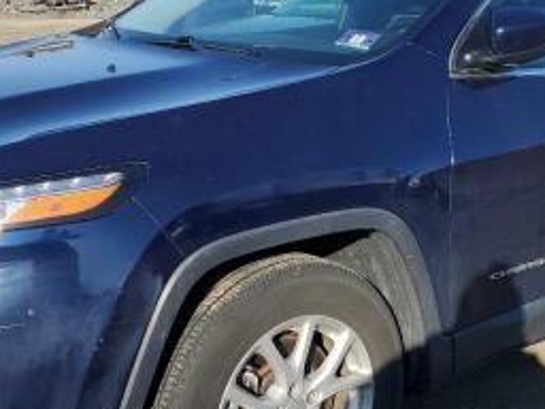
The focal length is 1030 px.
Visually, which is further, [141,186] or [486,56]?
[486,56]

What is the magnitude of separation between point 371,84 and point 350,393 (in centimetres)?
88

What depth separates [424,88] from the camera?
2940 millimetres

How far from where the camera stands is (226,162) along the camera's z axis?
258cm

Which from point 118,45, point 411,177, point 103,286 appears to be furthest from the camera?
point 118,45

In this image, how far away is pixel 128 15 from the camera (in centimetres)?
407

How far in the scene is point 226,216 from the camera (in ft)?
8.38

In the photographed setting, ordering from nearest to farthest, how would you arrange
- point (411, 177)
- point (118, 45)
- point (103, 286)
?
1. point (103, 286)
2. point (411, 177)
3. point (118, 45)

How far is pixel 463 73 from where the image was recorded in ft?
9.84

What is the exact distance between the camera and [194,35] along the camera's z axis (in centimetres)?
358

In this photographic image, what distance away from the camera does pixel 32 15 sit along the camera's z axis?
20859mm

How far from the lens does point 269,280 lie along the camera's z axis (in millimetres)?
2673

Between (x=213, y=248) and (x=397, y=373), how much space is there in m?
0.77

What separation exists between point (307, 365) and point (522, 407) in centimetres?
128

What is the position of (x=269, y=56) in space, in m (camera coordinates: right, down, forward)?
(-0.01, -0.45, 3.14)

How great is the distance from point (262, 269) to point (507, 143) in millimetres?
882

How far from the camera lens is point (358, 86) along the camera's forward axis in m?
2.85

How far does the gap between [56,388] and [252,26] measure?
5.23ft

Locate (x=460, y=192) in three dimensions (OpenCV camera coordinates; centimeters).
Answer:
(55, -3, 296)

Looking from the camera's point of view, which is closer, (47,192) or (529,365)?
(47,192)

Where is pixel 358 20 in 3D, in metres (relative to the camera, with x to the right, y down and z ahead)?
(0.27, -0.58, 3.25)

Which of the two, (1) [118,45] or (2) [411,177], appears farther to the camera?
(1) [118,45]

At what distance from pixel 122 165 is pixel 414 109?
884mm
